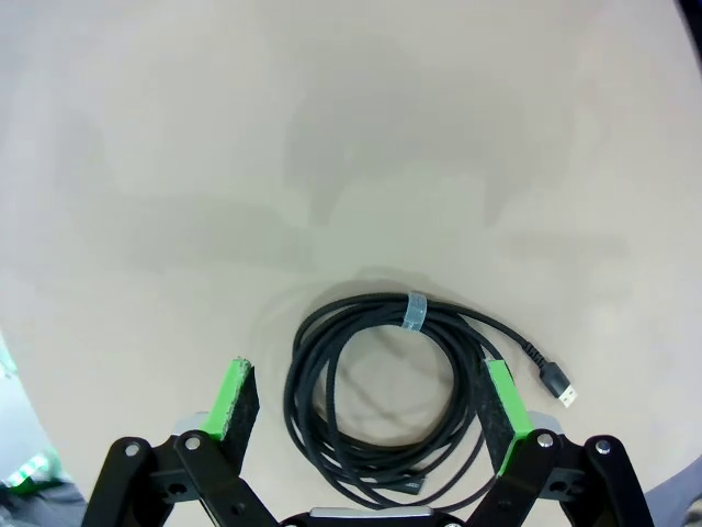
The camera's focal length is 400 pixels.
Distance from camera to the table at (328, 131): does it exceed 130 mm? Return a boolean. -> true
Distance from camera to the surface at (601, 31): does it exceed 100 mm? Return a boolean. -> true
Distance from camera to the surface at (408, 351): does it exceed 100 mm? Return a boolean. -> true
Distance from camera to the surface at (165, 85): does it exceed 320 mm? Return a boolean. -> false
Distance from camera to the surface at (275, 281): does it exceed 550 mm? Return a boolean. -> false
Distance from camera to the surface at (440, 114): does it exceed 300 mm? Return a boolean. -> false
